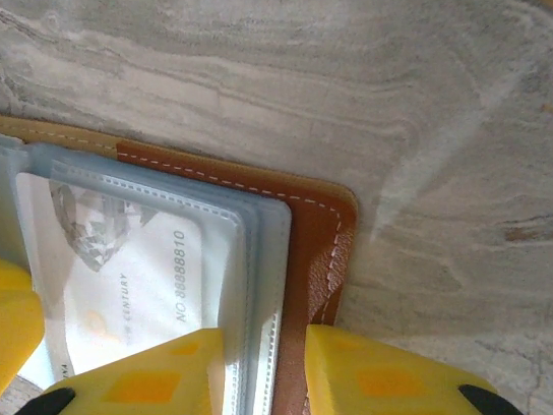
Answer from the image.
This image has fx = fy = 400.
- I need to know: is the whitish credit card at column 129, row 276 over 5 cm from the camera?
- yes
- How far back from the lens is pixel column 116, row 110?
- roughly 9.2 cm
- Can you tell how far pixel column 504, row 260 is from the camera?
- roughly 7.4 cm
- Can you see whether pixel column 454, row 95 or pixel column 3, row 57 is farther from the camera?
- pixel column 3, row 57
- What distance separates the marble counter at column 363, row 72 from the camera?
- roughly 6.9 cm
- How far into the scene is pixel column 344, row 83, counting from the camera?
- roughly 7.1 cm
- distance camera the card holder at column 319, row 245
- roughly 8.4 cm
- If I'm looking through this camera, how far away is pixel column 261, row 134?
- roughly 8.1 cm
